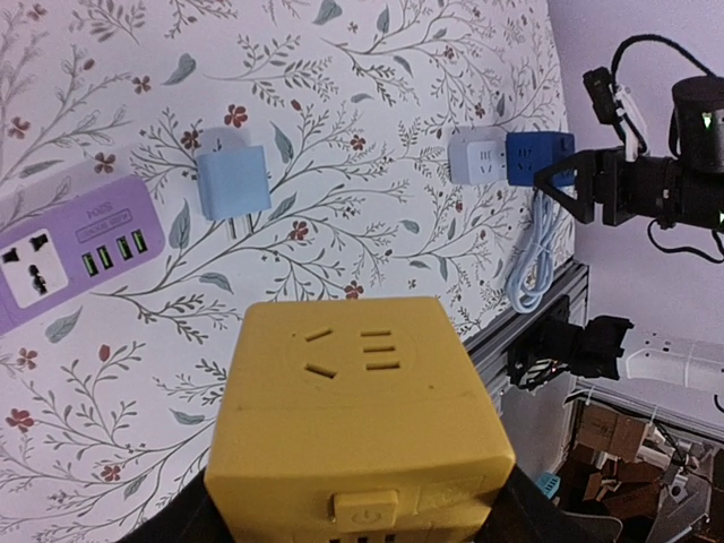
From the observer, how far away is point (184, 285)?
23.8 cm

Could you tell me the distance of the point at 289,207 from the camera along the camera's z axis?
27.7 cm

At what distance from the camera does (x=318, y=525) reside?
0.214 ft

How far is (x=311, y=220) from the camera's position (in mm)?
290

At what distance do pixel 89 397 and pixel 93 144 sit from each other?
162mm

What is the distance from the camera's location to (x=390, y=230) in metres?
0.340

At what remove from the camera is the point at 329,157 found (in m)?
0.291

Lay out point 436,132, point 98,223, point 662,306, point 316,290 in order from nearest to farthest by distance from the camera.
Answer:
point 98,223, point 316,290, point 436,132, point 662,306

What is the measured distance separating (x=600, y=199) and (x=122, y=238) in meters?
0.366

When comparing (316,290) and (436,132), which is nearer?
(316,290)

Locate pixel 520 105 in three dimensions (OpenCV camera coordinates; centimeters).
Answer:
(21.4, -21.0, 44.9)

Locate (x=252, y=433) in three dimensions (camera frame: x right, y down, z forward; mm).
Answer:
(-20, 32, 67)

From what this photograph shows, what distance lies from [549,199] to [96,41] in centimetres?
52.9

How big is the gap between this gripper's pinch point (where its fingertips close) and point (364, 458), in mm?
36

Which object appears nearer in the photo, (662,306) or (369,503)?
(369,503)

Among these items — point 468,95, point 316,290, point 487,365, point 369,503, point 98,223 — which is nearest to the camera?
point 369,503

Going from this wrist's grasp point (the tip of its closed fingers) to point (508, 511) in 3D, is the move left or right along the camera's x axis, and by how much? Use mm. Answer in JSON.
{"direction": "right", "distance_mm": 31}

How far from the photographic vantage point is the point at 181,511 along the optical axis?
0.212ft

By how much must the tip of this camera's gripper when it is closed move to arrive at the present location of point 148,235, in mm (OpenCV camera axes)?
(-117, -69, 100)

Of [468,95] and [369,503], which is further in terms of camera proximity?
[468,95]

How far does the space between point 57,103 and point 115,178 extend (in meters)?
0.063

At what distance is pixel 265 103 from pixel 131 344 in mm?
188

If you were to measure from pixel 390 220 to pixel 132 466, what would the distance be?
0.963 feet

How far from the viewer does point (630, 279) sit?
0.613 m

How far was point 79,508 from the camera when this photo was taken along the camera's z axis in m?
0.197

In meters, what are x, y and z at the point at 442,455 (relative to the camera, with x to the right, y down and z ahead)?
(0.015, 0.034, 0.062)

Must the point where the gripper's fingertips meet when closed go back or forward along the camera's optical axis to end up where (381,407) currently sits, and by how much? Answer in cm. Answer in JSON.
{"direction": "back", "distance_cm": 1.9}
